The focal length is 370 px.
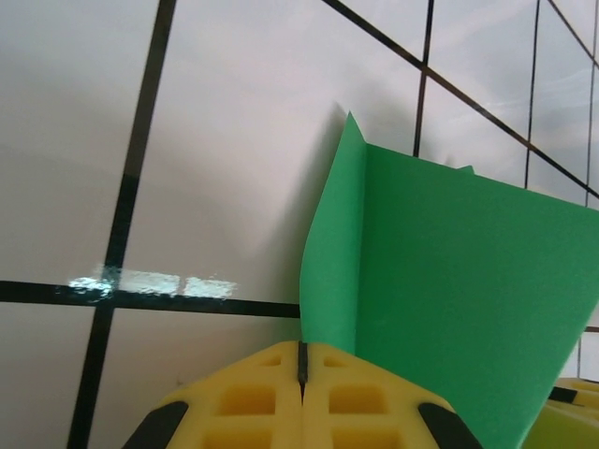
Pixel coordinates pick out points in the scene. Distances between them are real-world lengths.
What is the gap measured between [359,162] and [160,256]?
0.07 m

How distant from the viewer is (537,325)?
0.09 m

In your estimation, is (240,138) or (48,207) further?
(240,138)

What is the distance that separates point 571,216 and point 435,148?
0.233 ft

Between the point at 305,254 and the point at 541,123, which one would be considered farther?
the point at 541,123

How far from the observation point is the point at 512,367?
9.7 cm

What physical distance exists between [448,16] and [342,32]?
70 millimetres

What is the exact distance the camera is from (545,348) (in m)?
0.09

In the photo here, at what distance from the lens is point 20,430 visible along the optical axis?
71 millimetres

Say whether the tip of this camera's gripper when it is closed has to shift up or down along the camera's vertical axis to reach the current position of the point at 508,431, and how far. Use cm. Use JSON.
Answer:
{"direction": "down", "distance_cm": 2.1}

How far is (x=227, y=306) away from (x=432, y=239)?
6.1 centimetres

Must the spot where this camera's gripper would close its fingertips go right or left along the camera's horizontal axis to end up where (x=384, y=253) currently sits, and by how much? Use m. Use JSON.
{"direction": "right", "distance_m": 0.026}

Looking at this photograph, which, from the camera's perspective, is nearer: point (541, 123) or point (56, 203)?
point (56, 203)

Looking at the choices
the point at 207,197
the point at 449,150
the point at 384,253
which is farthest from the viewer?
the point at 449,150

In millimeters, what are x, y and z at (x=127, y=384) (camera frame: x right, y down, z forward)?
(-38, 36, 82)

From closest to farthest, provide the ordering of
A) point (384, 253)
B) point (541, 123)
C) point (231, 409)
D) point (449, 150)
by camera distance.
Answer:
point (231, 409) → point (384, 253) → point (449, 150) → point (541, 123)

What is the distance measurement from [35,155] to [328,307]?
0.261 feet

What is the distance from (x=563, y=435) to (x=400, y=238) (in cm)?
7.2

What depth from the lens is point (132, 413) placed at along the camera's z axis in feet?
0.27

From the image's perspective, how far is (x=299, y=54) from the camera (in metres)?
0.11

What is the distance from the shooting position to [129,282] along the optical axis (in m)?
0.08

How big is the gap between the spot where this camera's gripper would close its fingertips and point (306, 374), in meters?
0.02

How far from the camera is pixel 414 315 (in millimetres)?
110

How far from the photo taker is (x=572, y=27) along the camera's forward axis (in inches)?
9.90

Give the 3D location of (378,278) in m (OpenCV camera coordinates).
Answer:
(0.025, 0.016, 0.117)

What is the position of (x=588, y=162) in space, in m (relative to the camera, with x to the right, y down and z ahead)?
(0.212, -0.047, 0.268)

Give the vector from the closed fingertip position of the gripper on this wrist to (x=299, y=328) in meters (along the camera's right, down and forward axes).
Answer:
(-0.001, -0.003, 0.018)
